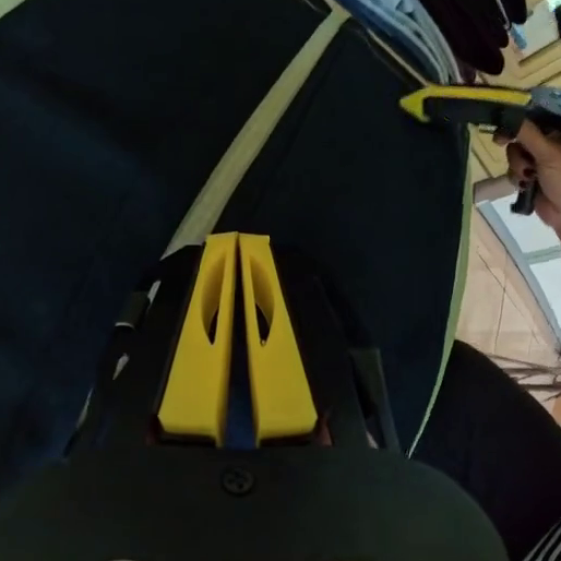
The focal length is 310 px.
Question: Which lies at a shorter distance from the camera: pixel (383, 68) or pixel (163, 202)?
Answer: Pixel (163, 202)

Question: Give me the direct distance from pixel (62, 82) to pixel (338, 250). Round it.
Answer: Approximately 26 cm

Question: How far are pixel (383, 68) and pixel (228, 505) from each other? Round it.
Answer: Approximately 44 cm

Question: i need the depth for pixel (45, 99)
Round it.
Answer: Approximately 16 cm

Question: For this photo, is pixel (62, 82) or pixel (228, 505) closer to the camera?
Answer: Pixel (228, 505)

Question: Which is closer: pixel (159, 239), pixel (338, 250)?
Answer: Pixel (159, 239)

